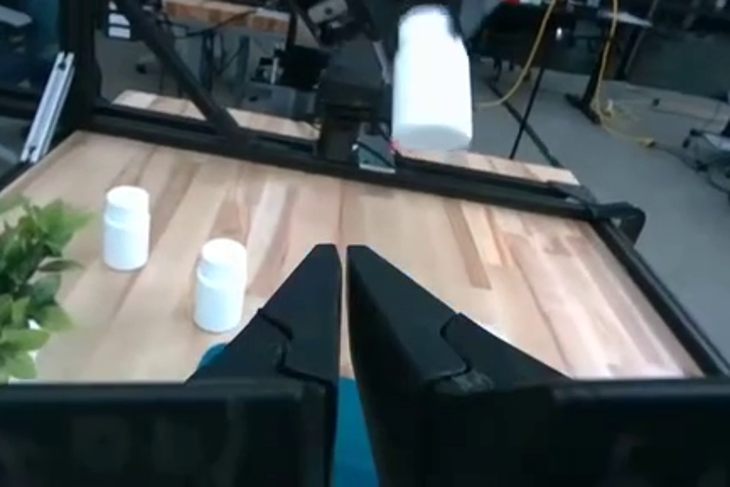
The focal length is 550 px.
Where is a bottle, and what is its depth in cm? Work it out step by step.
Location: (127, 216)
Opposite edges: (126, 187), (126, 270)
Apparent size = 270 - 187 = 83 px
Physical size ≈ 7.8 cm
Depth = focal length · physical size / apparent size = 550 · 7.8 / 83 = 51.7 cm
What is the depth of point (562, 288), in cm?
60.2
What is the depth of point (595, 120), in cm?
421.6
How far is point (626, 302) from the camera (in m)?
0.599
